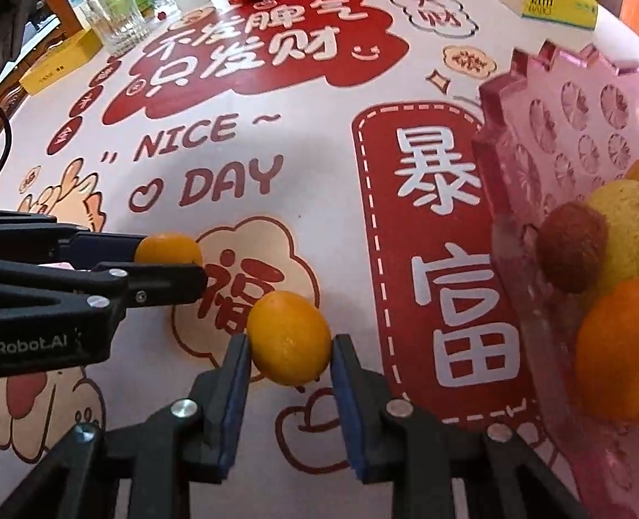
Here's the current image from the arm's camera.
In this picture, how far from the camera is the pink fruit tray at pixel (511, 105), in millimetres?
Approximately 122 millimetres.
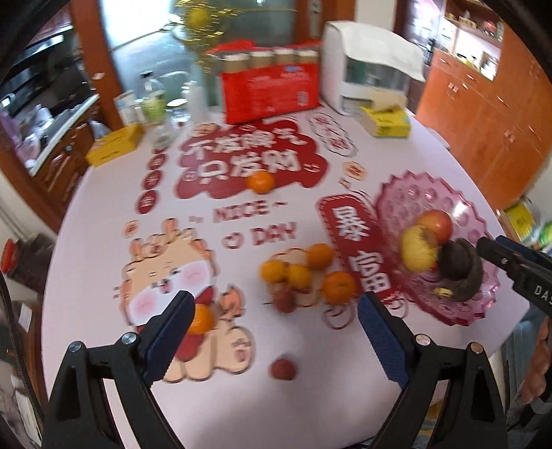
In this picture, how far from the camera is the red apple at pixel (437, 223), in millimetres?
Approximately 283 millimetres.
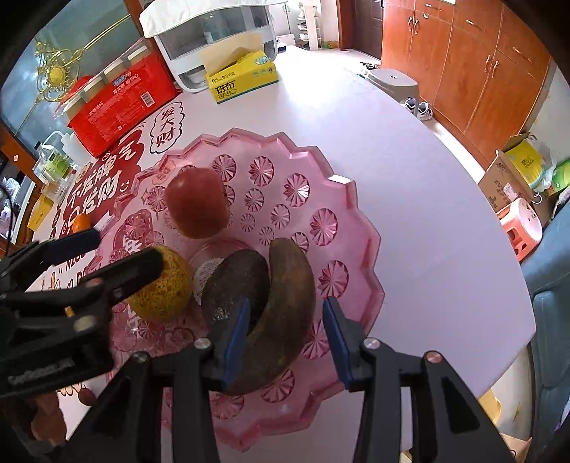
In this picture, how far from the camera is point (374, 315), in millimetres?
Approximately 113 millimetres.
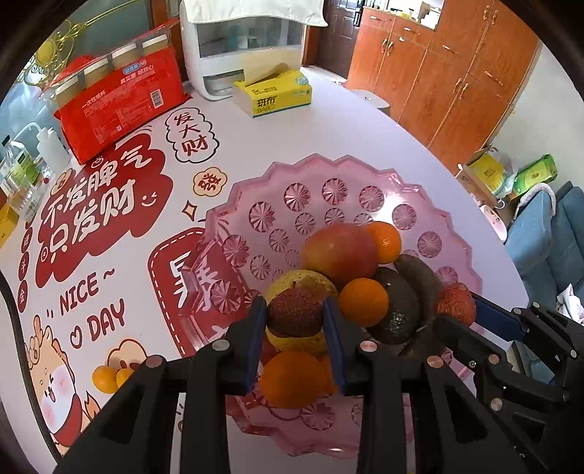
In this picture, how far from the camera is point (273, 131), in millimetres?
Approximately 350 millimetres.
